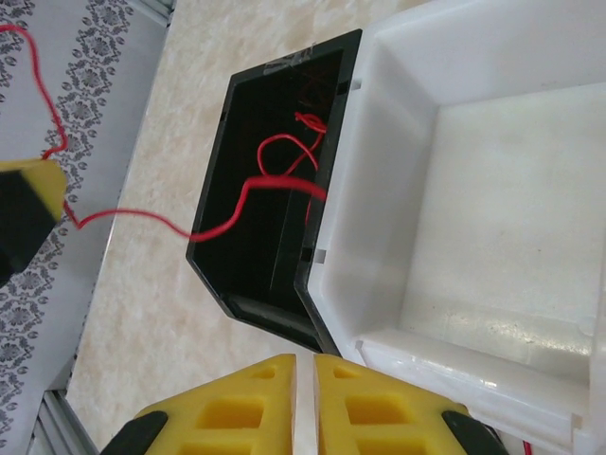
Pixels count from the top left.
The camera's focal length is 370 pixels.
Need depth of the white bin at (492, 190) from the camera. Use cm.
20.6 centimetres

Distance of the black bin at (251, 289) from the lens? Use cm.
29.3 centimetres

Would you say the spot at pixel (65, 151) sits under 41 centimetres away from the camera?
no

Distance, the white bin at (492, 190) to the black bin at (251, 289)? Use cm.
18.4 centimetres

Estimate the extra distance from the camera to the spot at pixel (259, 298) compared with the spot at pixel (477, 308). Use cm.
10.3 centimetres

